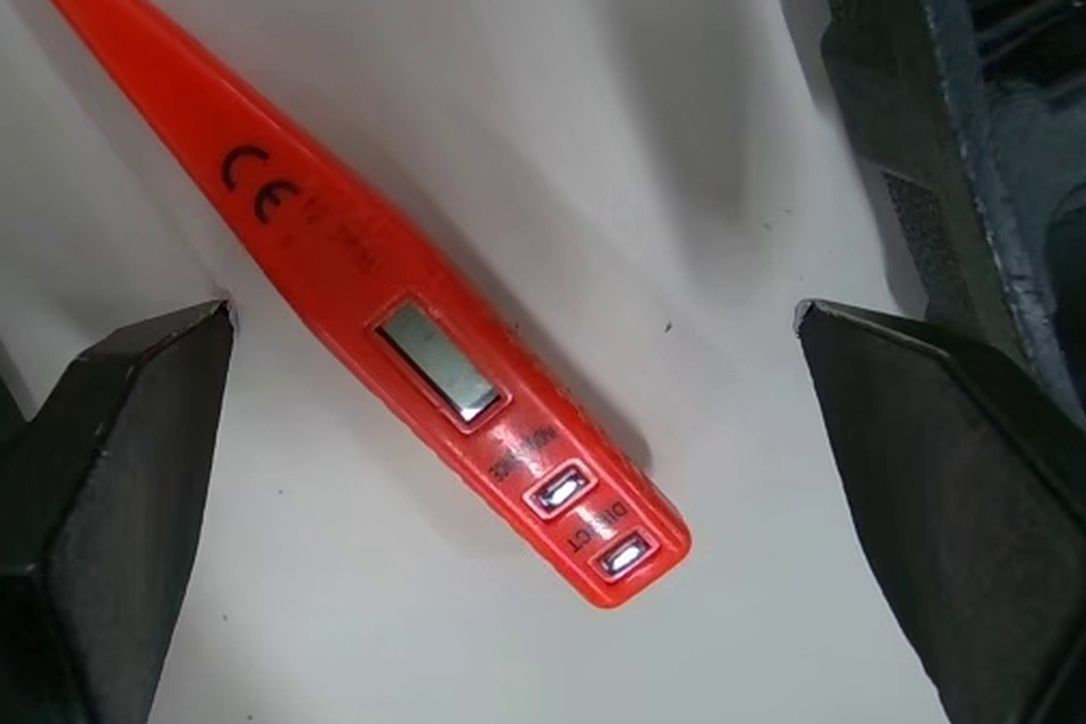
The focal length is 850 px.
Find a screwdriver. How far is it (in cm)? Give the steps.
Pixel: (358, 273)
Opposite edges: (223, 218), (306, 135)
Apparent size = sqrt((306 - 223)^2 + (218 - 135)^2) = 117 px
Physical size ≈ 1.3 cm
Depth = focal length * physical size / apparent size = 850 * 1.3 / 117 = 9.4 cm
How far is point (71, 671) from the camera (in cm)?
6.2
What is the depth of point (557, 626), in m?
0.127
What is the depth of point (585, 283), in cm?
11.0
